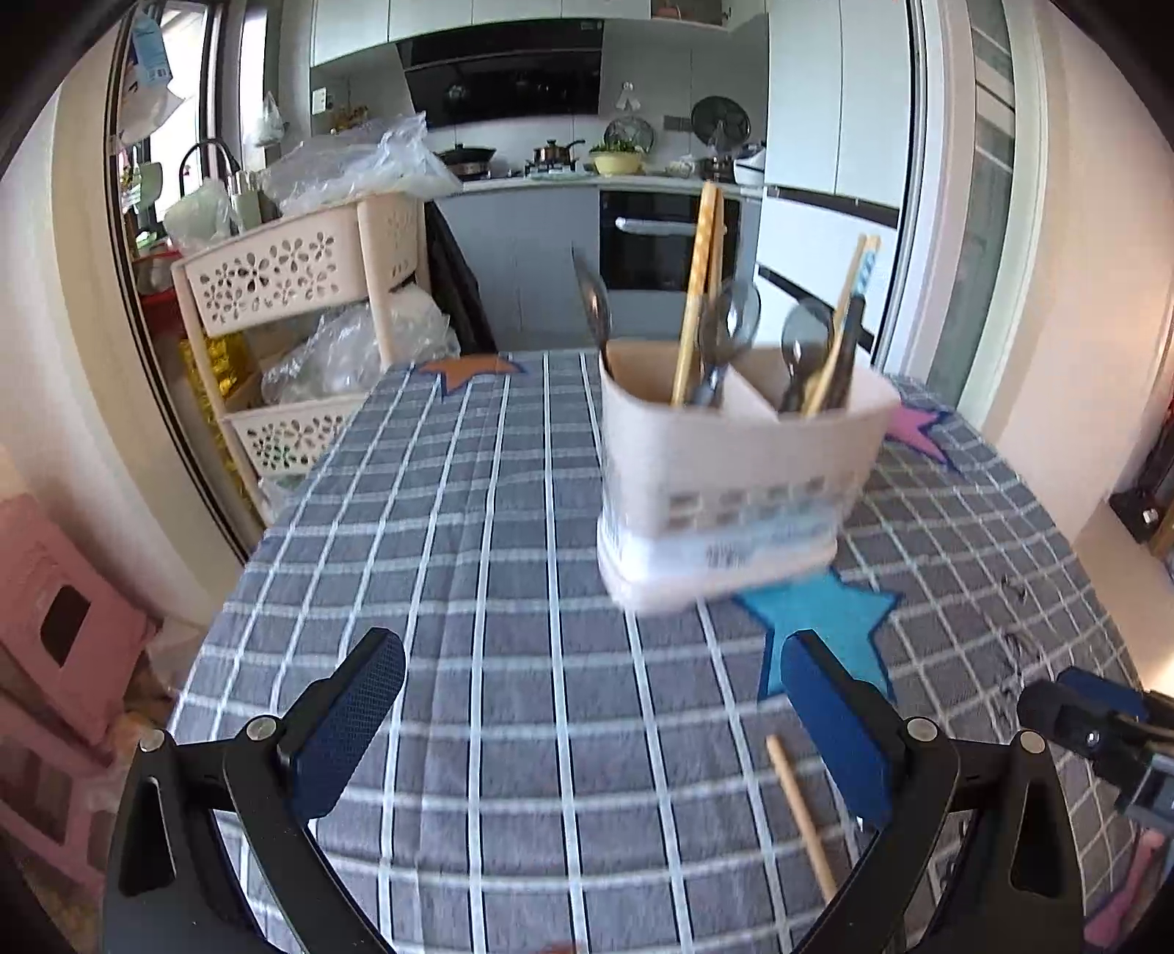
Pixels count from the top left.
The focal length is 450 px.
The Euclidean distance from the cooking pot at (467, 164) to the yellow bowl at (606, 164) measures 61 cm.
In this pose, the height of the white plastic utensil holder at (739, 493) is 13 cm.
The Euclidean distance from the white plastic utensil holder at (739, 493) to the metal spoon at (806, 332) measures 11 cm.
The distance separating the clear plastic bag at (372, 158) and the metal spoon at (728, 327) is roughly 56 cm.
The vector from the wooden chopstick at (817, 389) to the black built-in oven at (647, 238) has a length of 174 cm.
